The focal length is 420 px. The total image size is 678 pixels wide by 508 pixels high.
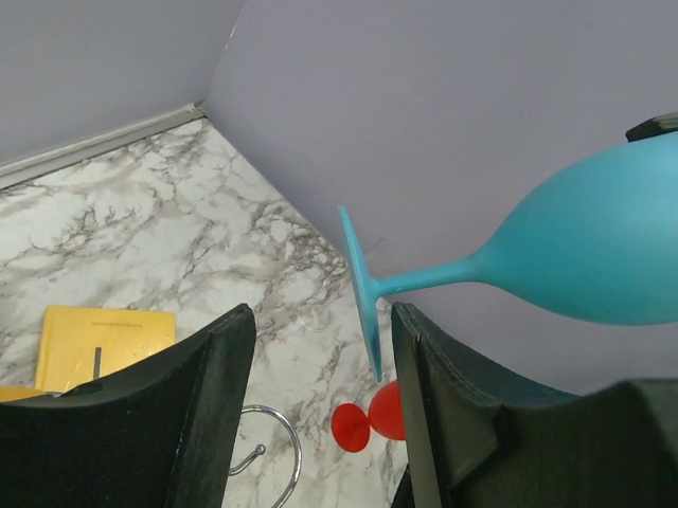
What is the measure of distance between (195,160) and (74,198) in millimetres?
222

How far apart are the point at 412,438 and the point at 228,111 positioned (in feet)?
2.803

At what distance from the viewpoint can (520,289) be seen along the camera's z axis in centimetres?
17.1

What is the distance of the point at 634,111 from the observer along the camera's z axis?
21.16 inches

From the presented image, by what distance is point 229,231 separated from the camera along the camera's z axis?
71.8 centimetres

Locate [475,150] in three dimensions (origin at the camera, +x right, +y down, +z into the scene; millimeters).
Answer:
(211, -173, 660)

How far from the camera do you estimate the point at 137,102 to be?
69.2cm

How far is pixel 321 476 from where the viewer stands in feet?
1.938

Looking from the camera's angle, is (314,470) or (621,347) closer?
(314,470)

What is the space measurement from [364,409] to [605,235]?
0.603 m

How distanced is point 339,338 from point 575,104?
0.510 m

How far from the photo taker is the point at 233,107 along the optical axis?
2.744ft

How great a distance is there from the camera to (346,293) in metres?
0.804

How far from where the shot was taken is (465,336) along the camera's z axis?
859 millimetres

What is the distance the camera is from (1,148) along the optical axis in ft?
1.785

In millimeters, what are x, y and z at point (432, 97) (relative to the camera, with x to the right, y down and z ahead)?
(141, -254, 650)

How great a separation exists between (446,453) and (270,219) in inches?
28.96

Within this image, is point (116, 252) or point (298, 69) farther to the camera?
point (298, 69)

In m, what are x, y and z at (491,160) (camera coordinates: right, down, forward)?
(0.235, -0.157, 0.656)

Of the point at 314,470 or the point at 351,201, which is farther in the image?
the point at 351,201

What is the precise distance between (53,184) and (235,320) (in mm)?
610

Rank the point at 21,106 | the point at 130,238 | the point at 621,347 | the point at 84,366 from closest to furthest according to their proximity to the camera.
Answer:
the point at 84,366 < the point at 21,106 < the point at 130,238 < the point at 621,347

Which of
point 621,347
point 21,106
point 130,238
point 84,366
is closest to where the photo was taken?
point 84,366
